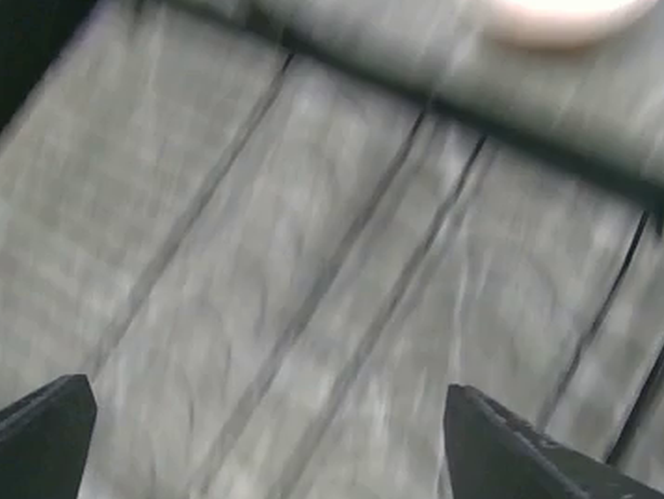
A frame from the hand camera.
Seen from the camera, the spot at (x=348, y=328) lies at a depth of 15.5 inches.
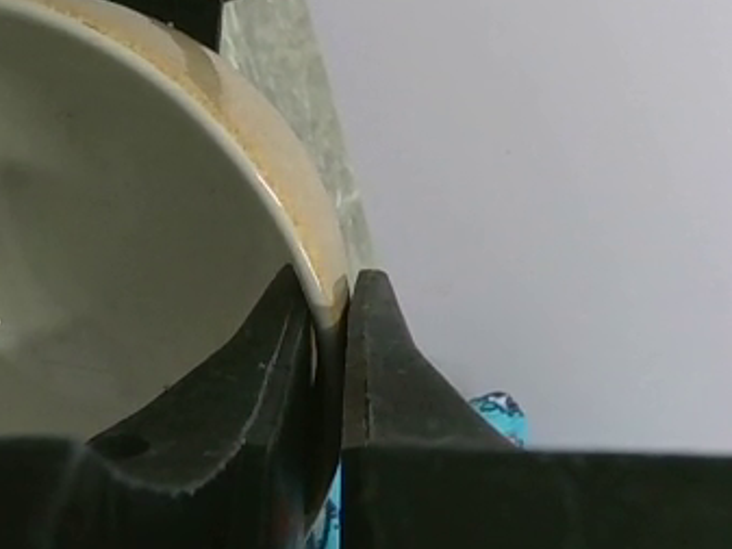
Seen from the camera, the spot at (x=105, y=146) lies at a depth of 6.2 inches.
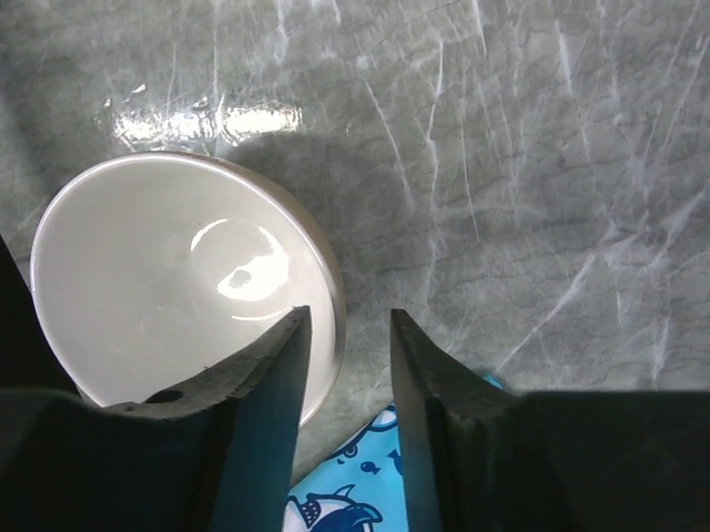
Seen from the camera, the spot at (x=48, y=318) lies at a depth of 6.4 inches.
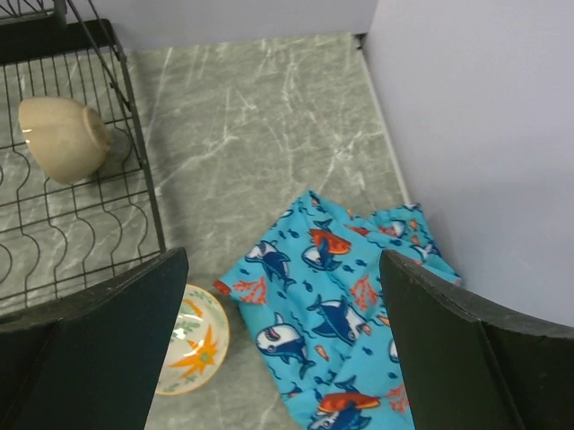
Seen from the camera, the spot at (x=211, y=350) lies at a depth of 16.9 inches.
